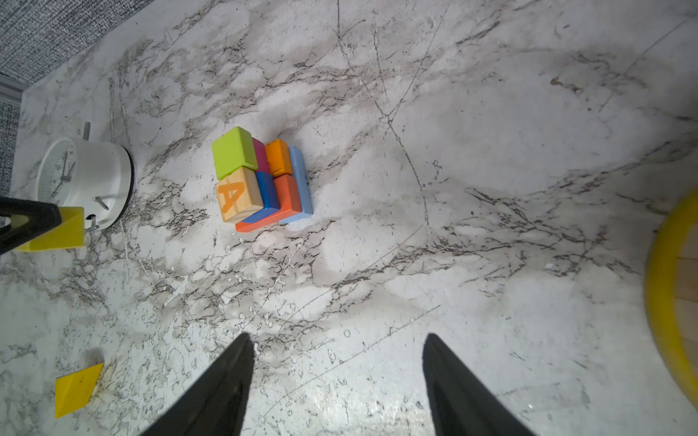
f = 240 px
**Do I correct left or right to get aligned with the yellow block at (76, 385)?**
left

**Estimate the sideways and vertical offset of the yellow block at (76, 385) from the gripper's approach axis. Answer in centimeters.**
31.1 centimeters left, 21.9 centimeters down

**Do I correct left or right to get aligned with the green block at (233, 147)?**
left

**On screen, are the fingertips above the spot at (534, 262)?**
no

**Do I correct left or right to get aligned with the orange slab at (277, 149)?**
left

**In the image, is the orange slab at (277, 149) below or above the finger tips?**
above

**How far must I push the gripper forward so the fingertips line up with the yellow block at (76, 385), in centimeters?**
11.3 centimeters

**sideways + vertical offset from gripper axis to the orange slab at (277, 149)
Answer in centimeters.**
5.0 centimeters left, 3.7 centimeters up

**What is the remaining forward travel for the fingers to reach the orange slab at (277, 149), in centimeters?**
14.6 centimeters

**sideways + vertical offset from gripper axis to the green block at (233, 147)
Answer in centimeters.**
7.7 centimeters left, 4.4 centimeters up

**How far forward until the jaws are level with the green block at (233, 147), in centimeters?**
12.4 centimeters

